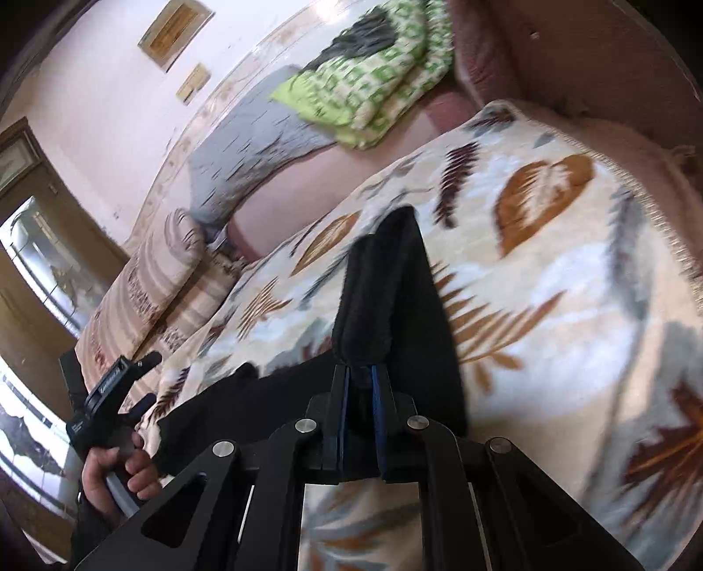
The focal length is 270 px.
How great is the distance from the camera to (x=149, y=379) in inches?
21.71

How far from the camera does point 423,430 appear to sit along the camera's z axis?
2.79 inches

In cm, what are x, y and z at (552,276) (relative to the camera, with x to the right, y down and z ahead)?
(13.6, -1.8, 15.4)

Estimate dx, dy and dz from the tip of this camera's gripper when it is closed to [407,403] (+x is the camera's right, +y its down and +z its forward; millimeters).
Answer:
(15, -3, -44)

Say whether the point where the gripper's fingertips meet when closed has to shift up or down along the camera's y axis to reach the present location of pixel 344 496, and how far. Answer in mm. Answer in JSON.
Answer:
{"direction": "down", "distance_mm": 95}

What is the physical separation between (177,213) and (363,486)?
823mm

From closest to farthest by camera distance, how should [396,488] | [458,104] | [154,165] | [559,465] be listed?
[559,465], [396,488], [458,104], [154,165]

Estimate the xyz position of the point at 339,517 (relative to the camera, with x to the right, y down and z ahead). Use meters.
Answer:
(-0.013, 0.145, 0.140)

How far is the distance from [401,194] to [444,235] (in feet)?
0.427

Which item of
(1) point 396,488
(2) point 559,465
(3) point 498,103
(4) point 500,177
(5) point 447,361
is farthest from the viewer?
(3) point 498,103

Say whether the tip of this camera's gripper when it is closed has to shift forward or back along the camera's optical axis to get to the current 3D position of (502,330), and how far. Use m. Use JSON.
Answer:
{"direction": "forward", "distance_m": 0.030}

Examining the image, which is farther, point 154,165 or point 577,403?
point 154,165

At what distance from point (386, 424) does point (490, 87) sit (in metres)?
0.676

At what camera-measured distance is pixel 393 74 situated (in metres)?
0.387

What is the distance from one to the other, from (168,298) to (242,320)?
267mm

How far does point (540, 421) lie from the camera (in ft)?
0.349

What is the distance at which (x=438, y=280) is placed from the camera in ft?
0.753

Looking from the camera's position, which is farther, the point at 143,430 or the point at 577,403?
the point at 143,430

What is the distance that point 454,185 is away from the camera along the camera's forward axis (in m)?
0.319

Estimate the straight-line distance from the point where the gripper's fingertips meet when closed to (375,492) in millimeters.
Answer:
83

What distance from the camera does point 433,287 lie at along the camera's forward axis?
222 mm

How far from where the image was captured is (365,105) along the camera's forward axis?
0.429 metres

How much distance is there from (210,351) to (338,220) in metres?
0.366

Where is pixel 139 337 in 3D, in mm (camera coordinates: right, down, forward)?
(-575, 93, 535)

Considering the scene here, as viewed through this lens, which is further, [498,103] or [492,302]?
[498,103]

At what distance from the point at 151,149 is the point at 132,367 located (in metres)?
1.192

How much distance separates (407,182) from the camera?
39.7cm
